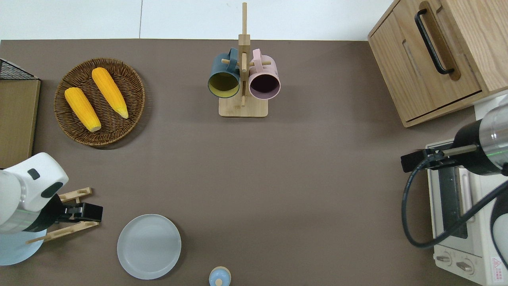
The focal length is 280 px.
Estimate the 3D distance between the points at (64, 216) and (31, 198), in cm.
10.6
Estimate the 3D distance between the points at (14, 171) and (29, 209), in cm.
6.4
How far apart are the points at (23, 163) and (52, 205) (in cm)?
8.6
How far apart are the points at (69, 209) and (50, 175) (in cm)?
10.6
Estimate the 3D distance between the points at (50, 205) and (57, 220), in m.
0.058
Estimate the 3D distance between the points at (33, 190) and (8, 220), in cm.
4.7
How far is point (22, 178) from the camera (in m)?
0.414
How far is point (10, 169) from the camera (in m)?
0.421
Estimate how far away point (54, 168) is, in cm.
43.5
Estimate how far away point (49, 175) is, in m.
0.426
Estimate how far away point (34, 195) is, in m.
0.408
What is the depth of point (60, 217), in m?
0.504
